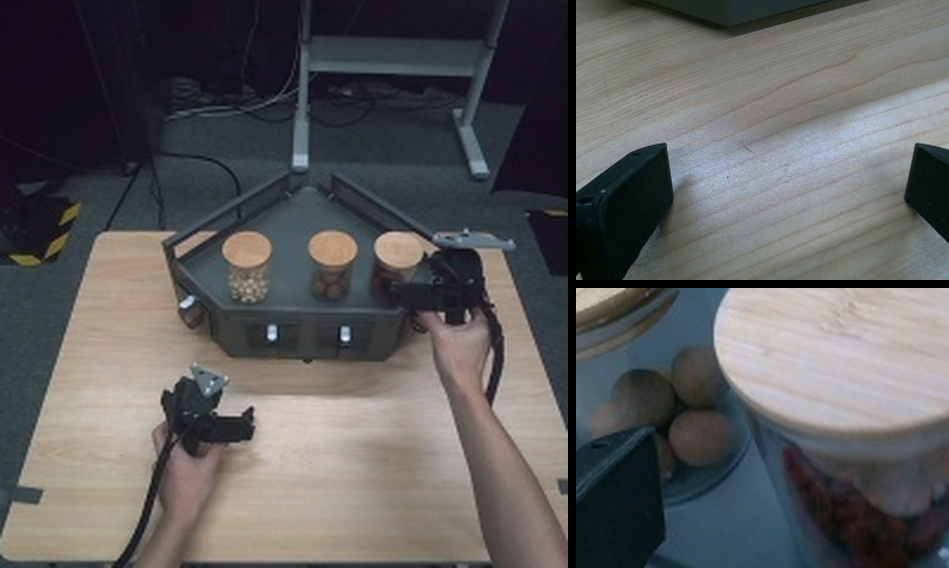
Tell me how far into the scene the tray floor at (x=728, y=560) sits, measured from the camera. Use centimetres.
Answer:
17.0
Determine whether pixel (x=798, y=406) is positioned farther from the camera than pixel (x=608, y=401).
Answer:
No.
Which is the more distant of pixel (x=597, y=395) and pixel (x=859, y=429)?
Answer:
pixel (x=597, y=395)
Let me know whether pixel (x=649, y=386) is farther from the camera than 9 cm.
Answer:
Yes.
